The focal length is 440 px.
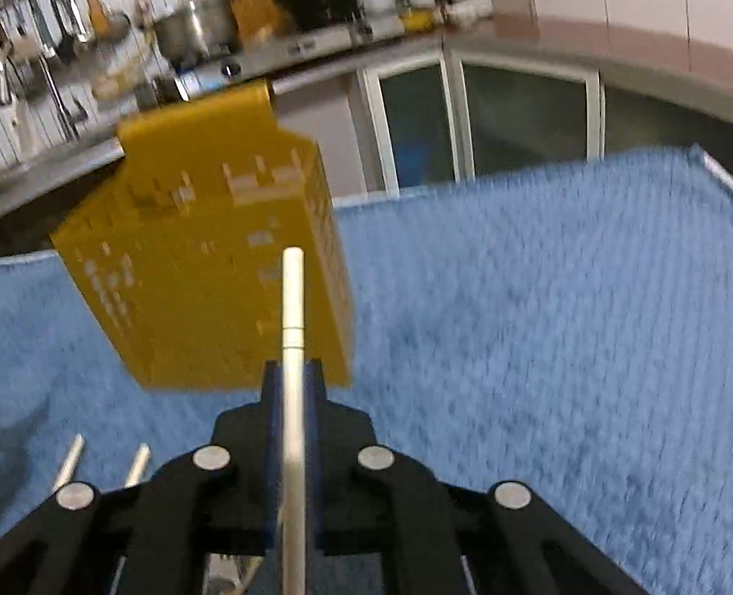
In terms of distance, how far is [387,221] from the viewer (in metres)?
0.401

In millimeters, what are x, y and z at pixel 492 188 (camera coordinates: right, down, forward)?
(127, -104, 417)

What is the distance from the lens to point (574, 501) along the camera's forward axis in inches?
7.23

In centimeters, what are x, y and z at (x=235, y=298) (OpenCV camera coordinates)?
(-6.8, 0.1, 22.4)

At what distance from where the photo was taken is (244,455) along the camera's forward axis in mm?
78

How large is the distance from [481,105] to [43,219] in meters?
1.300

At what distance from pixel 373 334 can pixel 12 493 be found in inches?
10.89

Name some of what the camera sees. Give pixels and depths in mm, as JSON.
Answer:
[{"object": "holder", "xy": [210, 274], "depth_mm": 214}, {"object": "white chopstick", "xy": [293, 303], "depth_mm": 135}]

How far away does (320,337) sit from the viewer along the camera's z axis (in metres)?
0.241

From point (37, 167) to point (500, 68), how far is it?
1347mm

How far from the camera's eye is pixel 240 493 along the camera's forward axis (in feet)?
0.227

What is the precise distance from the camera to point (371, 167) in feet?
4.381

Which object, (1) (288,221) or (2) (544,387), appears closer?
(1) (288,221)

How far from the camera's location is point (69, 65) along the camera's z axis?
1.065 meters

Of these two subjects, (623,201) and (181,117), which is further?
(623,201)

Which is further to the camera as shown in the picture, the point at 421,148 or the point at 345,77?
the point at 421,148

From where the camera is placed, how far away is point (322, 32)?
1069 mm

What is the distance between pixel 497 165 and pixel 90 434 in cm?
135.9
